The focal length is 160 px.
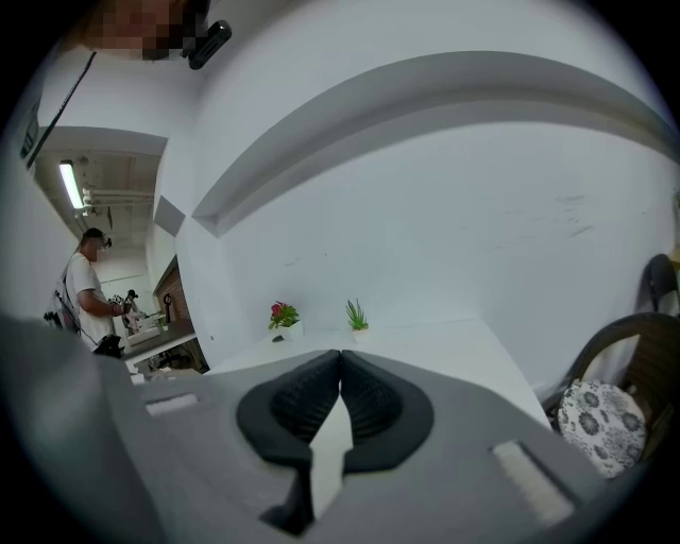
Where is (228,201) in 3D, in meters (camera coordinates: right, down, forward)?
(-0.635, -0.387, 0.752)

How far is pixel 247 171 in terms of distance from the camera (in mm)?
578

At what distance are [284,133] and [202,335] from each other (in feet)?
3.958

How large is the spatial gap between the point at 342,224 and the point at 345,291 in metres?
0.228

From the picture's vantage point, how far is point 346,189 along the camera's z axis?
496 mm

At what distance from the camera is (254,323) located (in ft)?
2.673

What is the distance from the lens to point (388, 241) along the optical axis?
0.469 metres

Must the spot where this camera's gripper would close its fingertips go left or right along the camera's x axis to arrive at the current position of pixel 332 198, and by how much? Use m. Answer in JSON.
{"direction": "left", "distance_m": 0.027}

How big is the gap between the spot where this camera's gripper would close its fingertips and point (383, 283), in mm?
410

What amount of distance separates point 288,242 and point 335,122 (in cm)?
48.4

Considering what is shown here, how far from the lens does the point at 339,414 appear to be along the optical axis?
0.738ft

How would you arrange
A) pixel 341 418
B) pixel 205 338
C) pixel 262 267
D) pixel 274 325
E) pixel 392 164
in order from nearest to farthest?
1. pixel 341 418
2. pixel 392 164
3. pixel 274 325
4. pixel 262 267
5. pixel 205 338

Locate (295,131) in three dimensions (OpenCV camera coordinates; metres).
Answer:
(-0.160, -0.483, 0.443)

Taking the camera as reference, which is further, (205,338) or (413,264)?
(205,338)

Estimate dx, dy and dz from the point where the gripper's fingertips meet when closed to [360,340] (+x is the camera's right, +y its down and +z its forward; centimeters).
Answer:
(6.2, 15.5, 34.4)

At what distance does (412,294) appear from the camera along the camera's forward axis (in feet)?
1.516

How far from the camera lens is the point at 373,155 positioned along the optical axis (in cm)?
44.2

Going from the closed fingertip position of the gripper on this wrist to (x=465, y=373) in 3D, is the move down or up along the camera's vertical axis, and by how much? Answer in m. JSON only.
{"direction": "down", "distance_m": 0.144}

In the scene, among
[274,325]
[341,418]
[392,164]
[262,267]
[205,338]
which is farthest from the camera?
[205,338]

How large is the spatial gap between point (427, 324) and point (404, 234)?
0.287m

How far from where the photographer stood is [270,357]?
0.459 metres

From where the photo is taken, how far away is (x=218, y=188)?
0.607 m

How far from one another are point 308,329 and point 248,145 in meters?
0.760

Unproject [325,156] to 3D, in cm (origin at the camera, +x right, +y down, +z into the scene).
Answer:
(-5.9, -40.9, 50.6)

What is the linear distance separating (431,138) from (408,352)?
607 mm

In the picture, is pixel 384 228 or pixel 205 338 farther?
pixel 205 338
